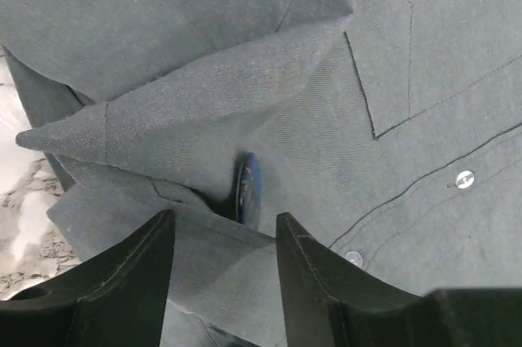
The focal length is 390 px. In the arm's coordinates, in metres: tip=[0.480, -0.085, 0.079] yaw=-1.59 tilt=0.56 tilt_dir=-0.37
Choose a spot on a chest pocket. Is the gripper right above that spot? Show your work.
Chest pocket: pixel (460, 16)
Where the gripper would land: (216, 200)
Gap right in the image ≈ 0.129 m
Gap up in the image ≈ 0.074 m
Image right, in the arm's axes = (cos(yaw), sin(yaw)) = (cos(-1.59), sin(-1.59)) = (-0.019, -1.000)
Image up, in the arm's axes = (-sin(yaw), cos(yaw)) = (1.000, -0.019)
Move = gap right × image right + gap up × image up = 0.129 × (-0.019, -1.000) + 0.074 × (1.000, -0.019) = (0.072, -0.130) m
New position = tip + move = (0.480, -0.085) + (0.072, -0.130) = (0.552, -0.215) m
Distance to move = √(0.072² + (-0.130)²) = 0.149 m
Lined up (within 0.02 m)? 0.149 ≥ 0.02, so no
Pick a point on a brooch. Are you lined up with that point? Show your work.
Brooch: pixel (246, 188)
Where the gripper would land: (216, 200)
Gap right in the image ≈ 0.013 m
Gap up in the image ≈ 0.003 m
Image right, in the arm's axes = (cos(yaw), sin(yaw)) = (cos(-1.59), sin(-1.59)) = (-0.019, -1.000)
Image up, in the arm's axes = (-sin(yaw), cos(yaw)) = (1.000, -0.019)
Move = gap right × image right + gap up × image up = 0.013 × (-0.019, -1.000) + 0.003 × (1.000, -0.019) = (0.003, -0.013) m
New position = tip + move = (0.480, -0.085) + (0.003, -0.013) = (0.483, -0.098) m
Distance to move = √(0.003² + (-0.013)²) = 0.013 m
Lined up (within 0.02 m)? 0.013 < 0.02, so yes
